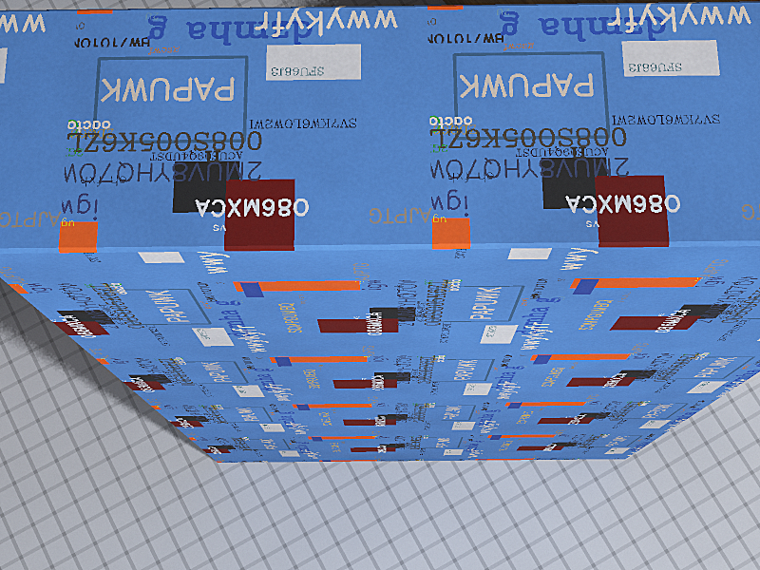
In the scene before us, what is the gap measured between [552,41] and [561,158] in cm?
2.5

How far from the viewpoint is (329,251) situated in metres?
0.210

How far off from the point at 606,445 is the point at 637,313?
0.705 ft

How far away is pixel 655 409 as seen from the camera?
1.243 feet

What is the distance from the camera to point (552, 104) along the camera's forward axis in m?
0.216

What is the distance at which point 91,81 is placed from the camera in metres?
0.219

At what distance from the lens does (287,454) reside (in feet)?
1.575

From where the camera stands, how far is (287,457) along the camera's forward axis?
48.9cm

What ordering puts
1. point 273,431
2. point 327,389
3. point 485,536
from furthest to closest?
point 485,536 → point 273,431 → point 327,389

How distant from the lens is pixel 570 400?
1.183 ft

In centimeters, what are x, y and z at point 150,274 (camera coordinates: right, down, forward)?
(-4.6, -0.2, 22.3)

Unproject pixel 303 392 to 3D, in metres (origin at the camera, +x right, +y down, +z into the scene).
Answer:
(-0.024, 0.034, 0.345)

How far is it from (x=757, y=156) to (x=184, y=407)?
0.711 ft

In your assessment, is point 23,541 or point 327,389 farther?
point 23,541

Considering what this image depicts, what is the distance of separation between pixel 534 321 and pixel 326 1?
0.352 metres

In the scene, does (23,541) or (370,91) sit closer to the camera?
(370,91)

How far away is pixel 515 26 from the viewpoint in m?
0.221

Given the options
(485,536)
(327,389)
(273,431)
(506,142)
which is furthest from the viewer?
(485,536)

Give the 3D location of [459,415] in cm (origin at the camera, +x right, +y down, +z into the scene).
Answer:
(2.8, 4.6, 38.7)

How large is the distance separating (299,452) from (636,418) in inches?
5.92

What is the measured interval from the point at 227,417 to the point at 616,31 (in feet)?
0.714

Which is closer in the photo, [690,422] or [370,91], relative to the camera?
[370,91]

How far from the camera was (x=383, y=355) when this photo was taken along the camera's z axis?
0.970 feet
